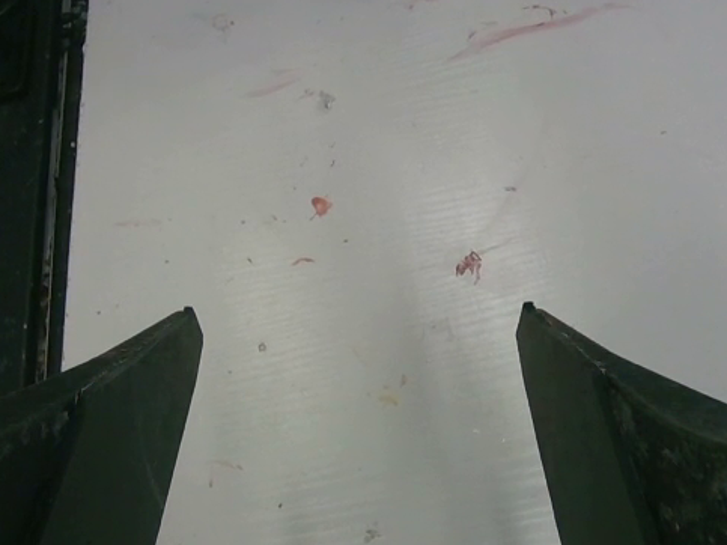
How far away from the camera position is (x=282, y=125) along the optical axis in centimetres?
36.6

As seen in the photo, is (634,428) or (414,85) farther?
(414,85)

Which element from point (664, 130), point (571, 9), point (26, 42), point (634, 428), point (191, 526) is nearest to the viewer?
point (634, 428)

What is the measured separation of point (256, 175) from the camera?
0.36 meters

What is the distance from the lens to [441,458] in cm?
27.9

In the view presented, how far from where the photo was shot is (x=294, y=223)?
1.112 feet

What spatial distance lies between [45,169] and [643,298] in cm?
37.5

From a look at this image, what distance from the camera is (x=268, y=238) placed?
0.34m

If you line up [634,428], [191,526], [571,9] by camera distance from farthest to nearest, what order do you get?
[571,9]
[191,526]
[634,428]

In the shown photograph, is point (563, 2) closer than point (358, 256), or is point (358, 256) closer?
point (358, 256)

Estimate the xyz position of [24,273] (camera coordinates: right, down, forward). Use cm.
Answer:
(-20.6, 0.0, 36.4)

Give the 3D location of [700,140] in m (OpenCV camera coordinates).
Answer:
(0.183, -0.071, 0.309)

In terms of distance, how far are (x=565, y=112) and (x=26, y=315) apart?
33.6 centimetres

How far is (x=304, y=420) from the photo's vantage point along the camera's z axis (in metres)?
0.30

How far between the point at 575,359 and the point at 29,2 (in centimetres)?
50.1

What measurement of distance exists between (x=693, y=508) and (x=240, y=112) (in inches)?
13.97

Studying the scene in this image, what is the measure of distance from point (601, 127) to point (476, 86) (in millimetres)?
77

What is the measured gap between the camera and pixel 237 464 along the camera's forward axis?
296mm

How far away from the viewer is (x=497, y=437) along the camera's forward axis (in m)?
0.28

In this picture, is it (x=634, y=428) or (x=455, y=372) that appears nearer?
(x=634, y=428)

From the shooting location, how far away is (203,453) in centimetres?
30.1

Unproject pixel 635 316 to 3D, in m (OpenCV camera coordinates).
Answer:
(0.133, 0.022, 0.284)

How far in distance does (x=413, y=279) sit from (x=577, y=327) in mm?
86
